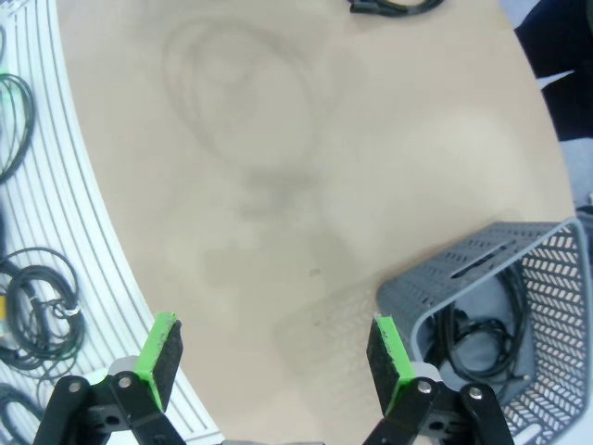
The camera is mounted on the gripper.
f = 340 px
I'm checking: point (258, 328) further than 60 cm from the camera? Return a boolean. false
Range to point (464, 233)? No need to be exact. Somewhere near 38 cm.
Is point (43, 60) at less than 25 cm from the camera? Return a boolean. false
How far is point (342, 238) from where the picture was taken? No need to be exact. Somewhere near 36 cm.
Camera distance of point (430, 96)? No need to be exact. Approximately 36 cm.
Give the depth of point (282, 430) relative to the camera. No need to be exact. The depth is 38 cm.
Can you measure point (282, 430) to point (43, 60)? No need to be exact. The distance is about 73 cm.
